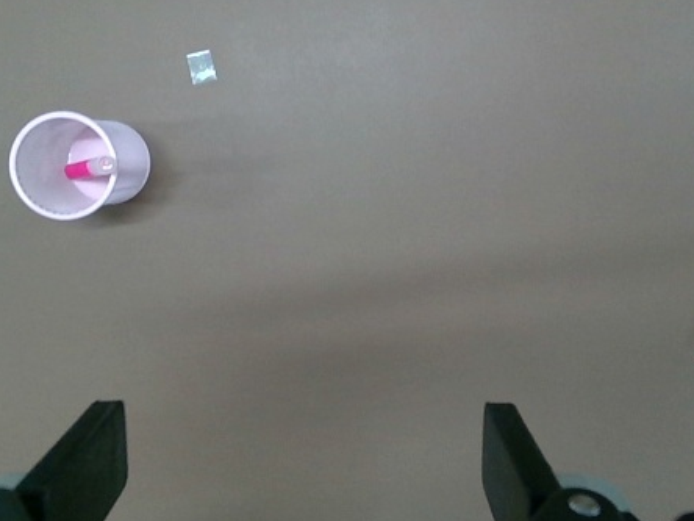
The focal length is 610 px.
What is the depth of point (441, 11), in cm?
58.8
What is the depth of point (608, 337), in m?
0.607
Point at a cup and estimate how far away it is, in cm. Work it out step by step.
Pixel: (57, 140)
Edges: (10, 165), (149, 165)
Size in the image = 149 − 10 = 139 px
True size ≈ 11.9 cm
Distance from the camera = focal length × true size ÷ size in the image = 610 × 11.9 ÷ 139 = 52.2 cm
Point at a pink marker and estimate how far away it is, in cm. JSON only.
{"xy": [96, 169], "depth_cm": 56.5}
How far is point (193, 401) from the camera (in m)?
0.610
